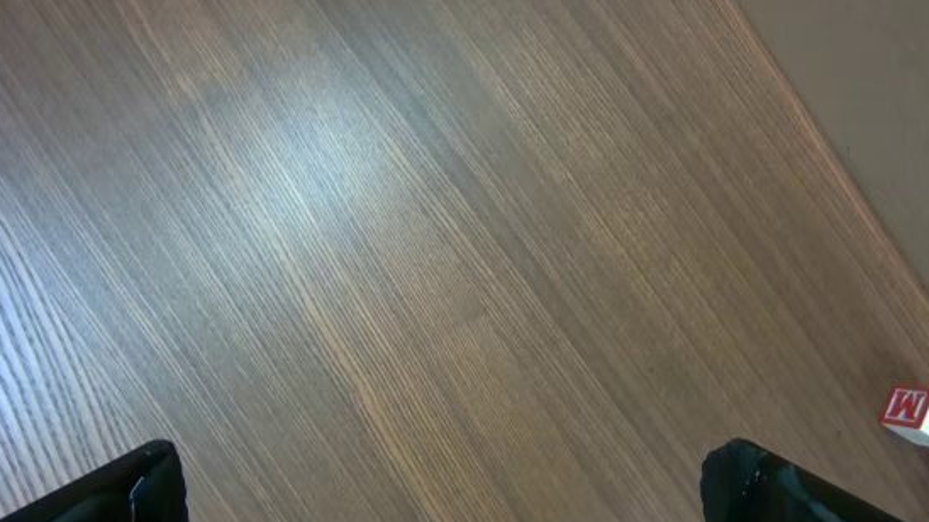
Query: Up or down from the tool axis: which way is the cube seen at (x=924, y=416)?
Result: Down.
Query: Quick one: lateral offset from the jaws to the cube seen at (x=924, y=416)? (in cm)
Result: 30.0cm to the right.
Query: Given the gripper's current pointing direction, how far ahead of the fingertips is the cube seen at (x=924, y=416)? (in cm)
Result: 20.3cm.
